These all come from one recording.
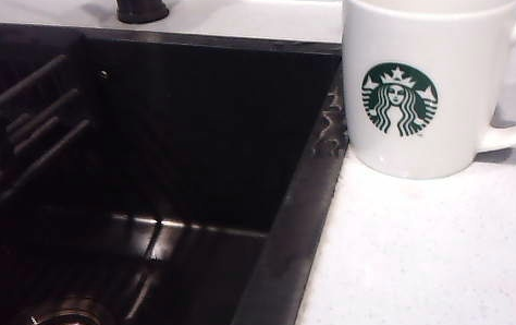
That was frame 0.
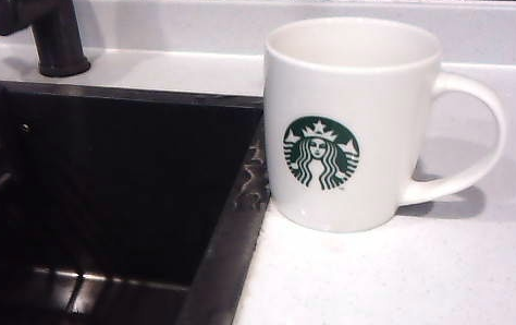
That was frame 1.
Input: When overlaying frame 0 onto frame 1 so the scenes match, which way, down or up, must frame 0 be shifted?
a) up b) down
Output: b) down
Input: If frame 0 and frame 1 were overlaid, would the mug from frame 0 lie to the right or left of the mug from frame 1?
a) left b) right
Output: b) right
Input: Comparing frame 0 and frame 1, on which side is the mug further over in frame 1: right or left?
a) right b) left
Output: b) left
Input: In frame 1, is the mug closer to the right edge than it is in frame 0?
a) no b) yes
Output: a) no
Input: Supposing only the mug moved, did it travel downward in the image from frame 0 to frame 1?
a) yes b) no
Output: a) yes
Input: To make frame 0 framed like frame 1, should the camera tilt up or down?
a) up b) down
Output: a) up
